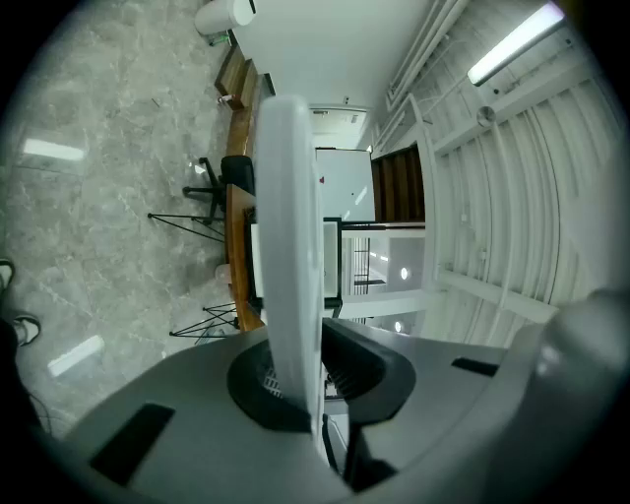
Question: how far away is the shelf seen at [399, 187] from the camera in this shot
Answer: 2142 millimetres

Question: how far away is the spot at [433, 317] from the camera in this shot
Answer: 1665 millimetres

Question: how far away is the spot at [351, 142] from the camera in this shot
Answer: 3468 millimetres

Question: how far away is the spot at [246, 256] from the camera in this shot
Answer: 706 millimetres

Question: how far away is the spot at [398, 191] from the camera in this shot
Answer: 2186 millimetres

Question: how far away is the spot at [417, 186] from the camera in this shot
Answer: 1879 millimetres

